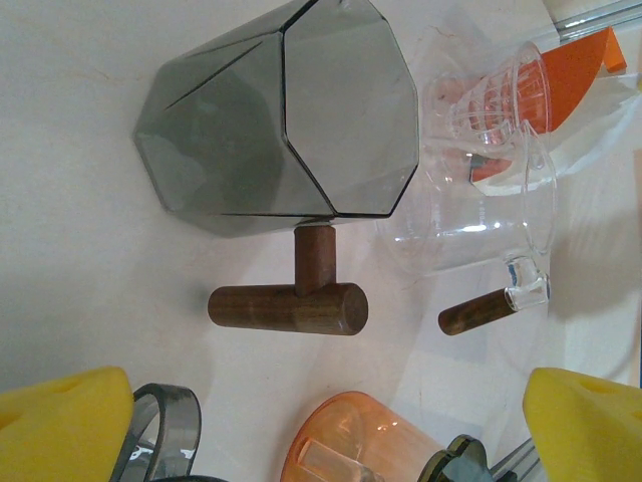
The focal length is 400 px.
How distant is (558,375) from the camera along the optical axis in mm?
84

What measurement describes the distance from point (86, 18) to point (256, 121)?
101 millimetres

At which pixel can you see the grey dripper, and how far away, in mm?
(286, 121), 119 mm

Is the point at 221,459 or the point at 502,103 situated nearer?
the point at 221,459

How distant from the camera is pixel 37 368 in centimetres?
15.1

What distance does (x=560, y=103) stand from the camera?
37.2 cm

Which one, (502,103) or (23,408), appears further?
(502,103)

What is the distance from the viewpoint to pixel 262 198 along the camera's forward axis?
0.468ft

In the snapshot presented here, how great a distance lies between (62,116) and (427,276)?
309 mm

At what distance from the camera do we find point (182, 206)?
176 millimetres

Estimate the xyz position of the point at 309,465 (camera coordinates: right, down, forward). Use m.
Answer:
(-0.006, 0.110, 0.191)

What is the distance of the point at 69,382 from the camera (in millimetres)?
83

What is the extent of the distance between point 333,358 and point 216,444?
9.7 cm

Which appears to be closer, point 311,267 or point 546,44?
point 311,267

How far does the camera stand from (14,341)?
146mm

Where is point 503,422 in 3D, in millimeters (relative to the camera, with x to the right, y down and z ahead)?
(246, 246, 529)

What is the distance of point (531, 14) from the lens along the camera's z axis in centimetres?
59.7

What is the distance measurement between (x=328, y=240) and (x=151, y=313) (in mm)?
93
